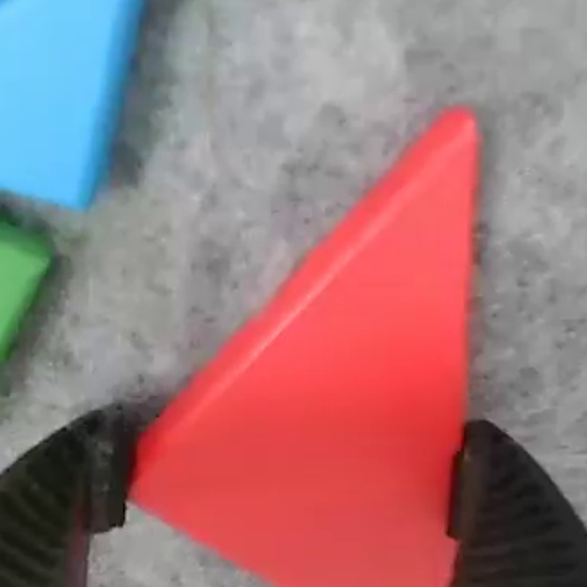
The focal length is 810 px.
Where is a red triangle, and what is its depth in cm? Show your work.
Location: (307, 446)
Edges: (199, 373), (462, 390)
Apparent size = √((462 − 199)² + (390 − 373)²) = 264 px
Actual size ≈ 3.4 cm
Depth = focal length × actual size ÷ apparent size = 810 × 3.4 ÷ 264 = 10.4 cm
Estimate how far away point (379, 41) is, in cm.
9.2
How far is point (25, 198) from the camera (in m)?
0.103
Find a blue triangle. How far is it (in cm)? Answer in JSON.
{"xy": [6, 102], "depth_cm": 8.9}
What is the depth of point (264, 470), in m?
0.108
